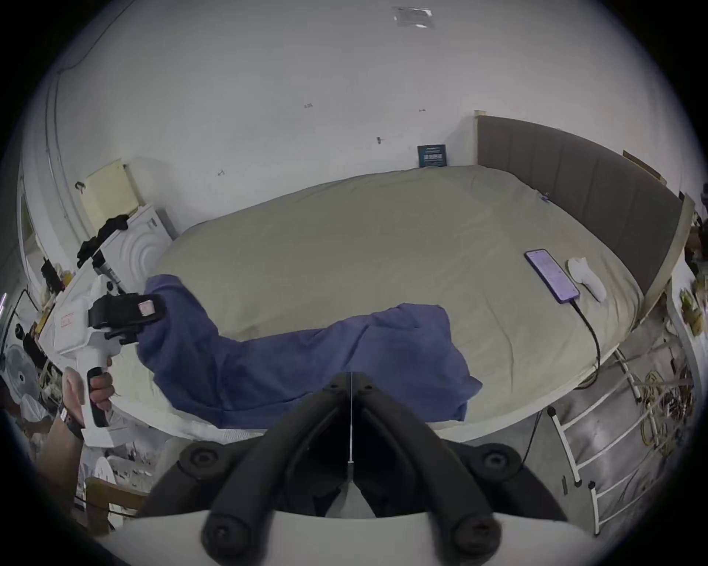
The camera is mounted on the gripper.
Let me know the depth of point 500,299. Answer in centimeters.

33.8 centimeters.

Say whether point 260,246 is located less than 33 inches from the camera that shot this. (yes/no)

Yes.

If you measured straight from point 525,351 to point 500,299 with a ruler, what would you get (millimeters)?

114 millimeters.

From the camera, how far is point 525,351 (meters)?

0.258 meters.

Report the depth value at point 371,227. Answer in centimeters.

59.7 centimeters.

